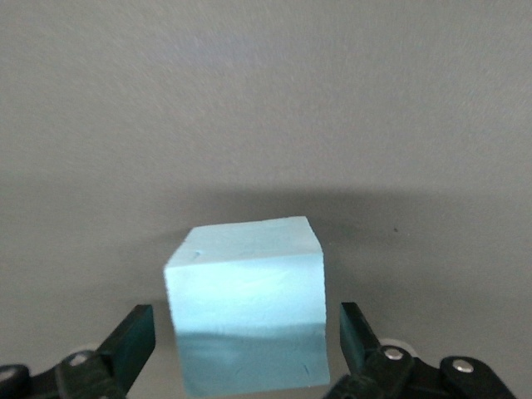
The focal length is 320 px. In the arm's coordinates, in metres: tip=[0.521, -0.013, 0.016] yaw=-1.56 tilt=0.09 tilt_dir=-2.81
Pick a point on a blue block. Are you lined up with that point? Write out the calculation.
Blue block: pixel (245, 283)
Going straight down, the gripper lands at: (248, 324)
Gap right in the picture ~ 0.001 m
Gap up in the picture ~ 0.040 m
Picture right, in the arm's axes = (cos(yaw), sin(yaw)) = (cos(-1.56), sin(-1.56)) = (0.011, -1.000)
Picture up, in the arm's axes = (-sin(yaw), cos(yaw)) = (1.000, 0.011)
Move = gap right * picture right + gap up * picture up = 0.001 * (0.011, -1.000) + 0.040 * (1.000, 0.011) = (0.040, -0.001) m
Goal = tip + move = (0.521, -0.013) + (0.040, -0.001) = (0.561, -0.014) m
Length of the move = sqrt(0.040**2 + (-0.001)**2) = 0.040 m
Lined up (within 0.02 m)? 0.040 >= 0.02, so no
